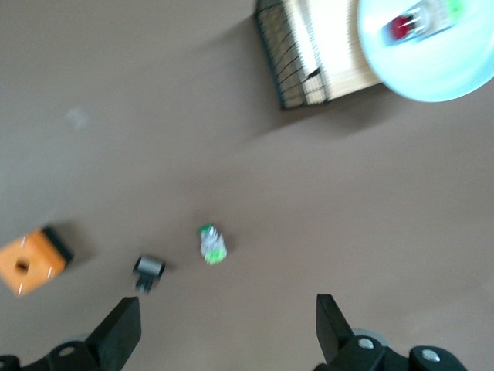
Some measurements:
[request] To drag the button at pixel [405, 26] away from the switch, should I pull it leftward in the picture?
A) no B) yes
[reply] A) no
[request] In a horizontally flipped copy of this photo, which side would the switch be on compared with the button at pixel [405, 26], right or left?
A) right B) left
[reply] A) right
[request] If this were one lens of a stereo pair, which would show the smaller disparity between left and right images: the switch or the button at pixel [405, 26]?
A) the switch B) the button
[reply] A) the switch
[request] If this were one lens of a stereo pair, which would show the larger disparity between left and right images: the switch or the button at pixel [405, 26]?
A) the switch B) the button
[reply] B) the button
